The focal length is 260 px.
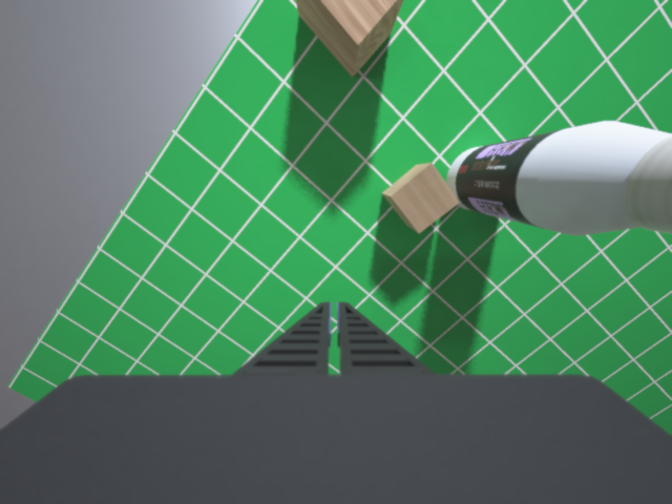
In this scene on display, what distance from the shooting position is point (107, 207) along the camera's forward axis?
803 mm

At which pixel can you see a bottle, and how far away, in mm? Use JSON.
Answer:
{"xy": [572, 180], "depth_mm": 94}

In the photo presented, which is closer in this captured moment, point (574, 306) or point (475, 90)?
point (475, 90)

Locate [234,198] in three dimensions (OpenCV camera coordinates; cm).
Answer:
(-7.7, -4.0, 19.5)

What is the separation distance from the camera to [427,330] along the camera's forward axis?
0.23 metres

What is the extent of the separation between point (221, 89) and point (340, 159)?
0.09m

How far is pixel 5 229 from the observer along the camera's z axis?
32.38 inches

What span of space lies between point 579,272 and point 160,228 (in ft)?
1.12

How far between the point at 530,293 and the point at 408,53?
0.684ft

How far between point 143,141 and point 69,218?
1.182ft

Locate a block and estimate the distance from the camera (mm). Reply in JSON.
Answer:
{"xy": [420, 196], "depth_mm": 164}

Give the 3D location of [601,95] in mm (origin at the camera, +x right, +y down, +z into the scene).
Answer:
(181, -107, 176)

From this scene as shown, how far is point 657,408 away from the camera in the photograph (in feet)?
0.83

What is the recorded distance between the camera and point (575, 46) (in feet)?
0.55

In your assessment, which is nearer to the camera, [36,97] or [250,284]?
[250,284]

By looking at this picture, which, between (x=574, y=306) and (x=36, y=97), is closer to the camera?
(x=574, y=306)

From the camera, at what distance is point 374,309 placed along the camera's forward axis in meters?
0.22

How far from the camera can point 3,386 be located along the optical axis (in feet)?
3.27

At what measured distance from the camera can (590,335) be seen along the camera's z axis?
230mm
